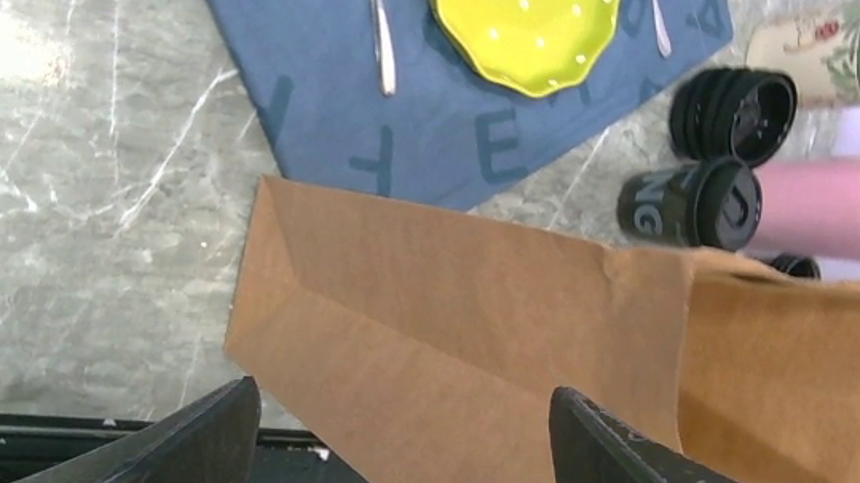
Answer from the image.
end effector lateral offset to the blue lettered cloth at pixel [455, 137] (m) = right by 0.02
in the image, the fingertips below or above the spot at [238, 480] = above
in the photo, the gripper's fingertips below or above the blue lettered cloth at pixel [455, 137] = below
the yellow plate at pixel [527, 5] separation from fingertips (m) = 0.43
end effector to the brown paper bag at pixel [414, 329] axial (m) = 0.09
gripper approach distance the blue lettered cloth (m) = 0.33
